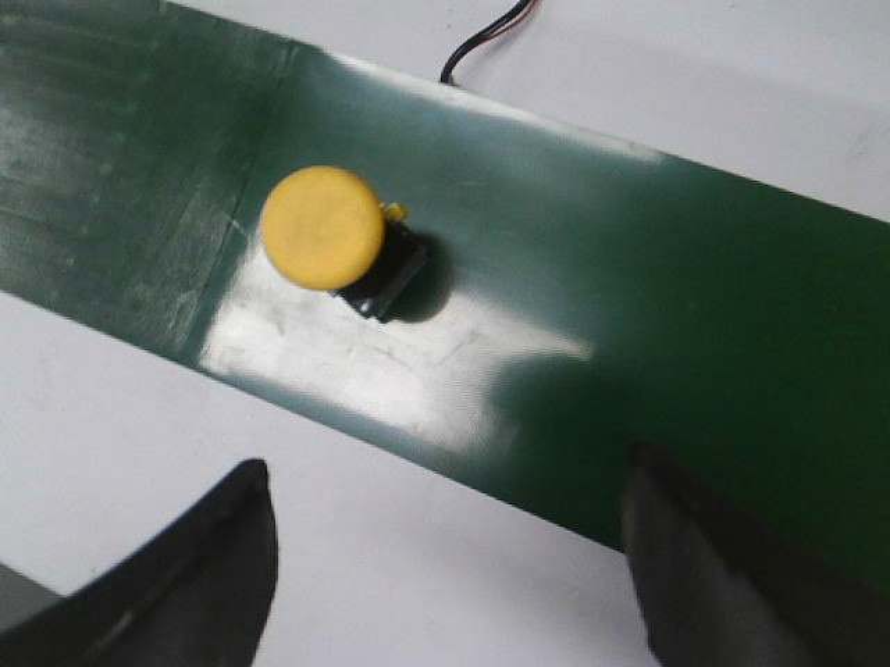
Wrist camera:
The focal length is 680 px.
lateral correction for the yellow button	Left
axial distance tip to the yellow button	0.089 m
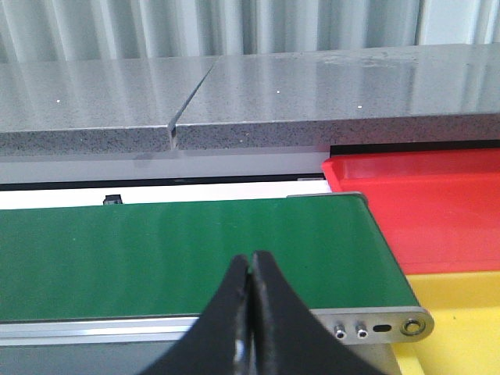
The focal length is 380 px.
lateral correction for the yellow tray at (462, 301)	Right
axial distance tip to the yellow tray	0.179 m
